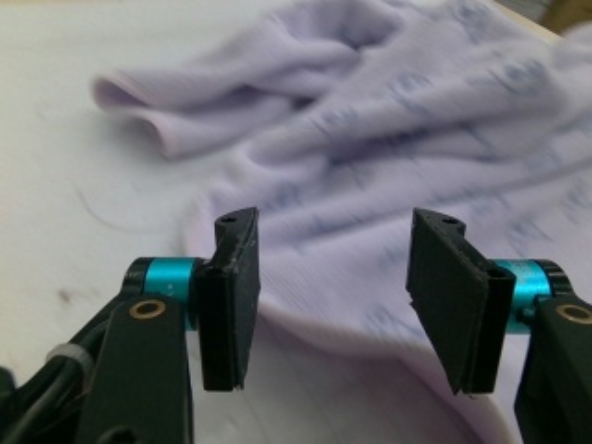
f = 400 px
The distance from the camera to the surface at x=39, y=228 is 0.161 meters.
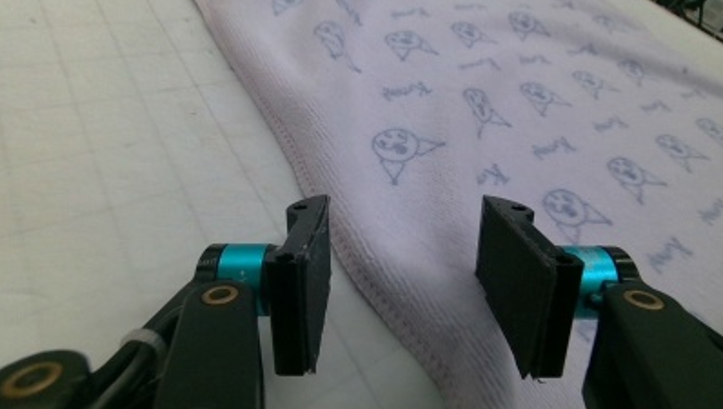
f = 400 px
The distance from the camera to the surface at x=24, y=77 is 0.134 meters.
